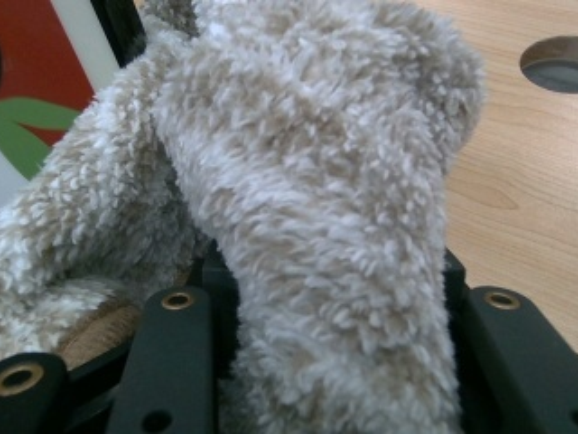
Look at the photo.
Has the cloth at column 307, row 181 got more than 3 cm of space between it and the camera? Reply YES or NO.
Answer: YES
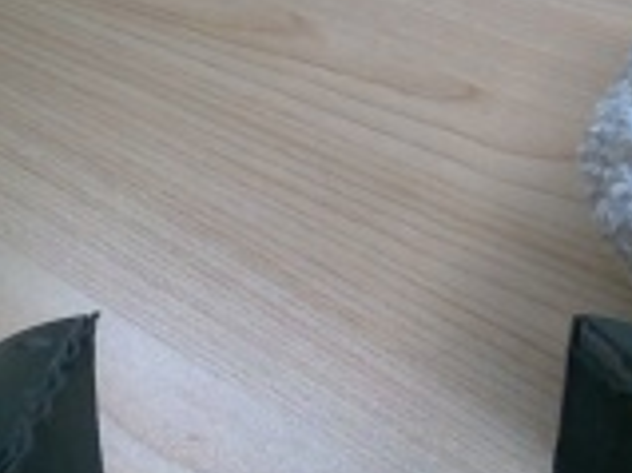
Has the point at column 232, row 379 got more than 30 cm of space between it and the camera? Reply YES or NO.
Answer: NO
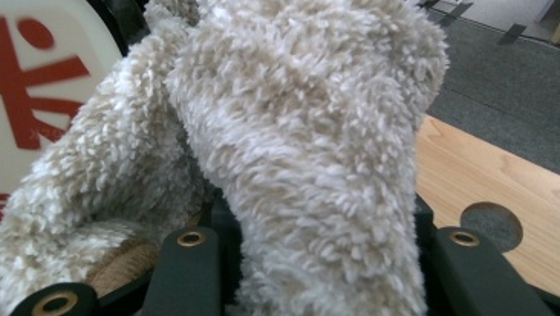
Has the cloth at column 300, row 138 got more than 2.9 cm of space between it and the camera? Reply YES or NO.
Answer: YES
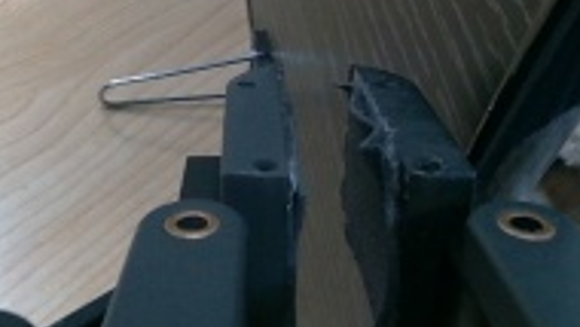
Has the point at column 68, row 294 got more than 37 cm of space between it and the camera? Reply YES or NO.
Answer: NO
